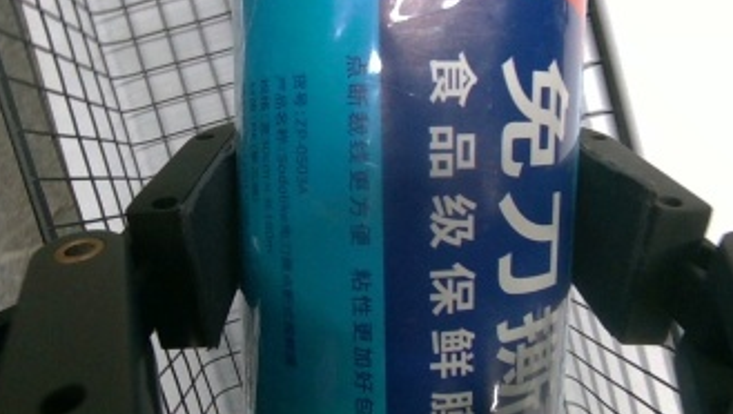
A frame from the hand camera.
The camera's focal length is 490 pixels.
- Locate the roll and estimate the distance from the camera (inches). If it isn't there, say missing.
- (411, 203), 3 inches
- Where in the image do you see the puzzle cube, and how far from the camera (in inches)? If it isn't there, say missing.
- missing
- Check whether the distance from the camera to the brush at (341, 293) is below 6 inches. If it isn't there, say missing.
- missing
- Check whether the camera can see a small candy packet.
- No.
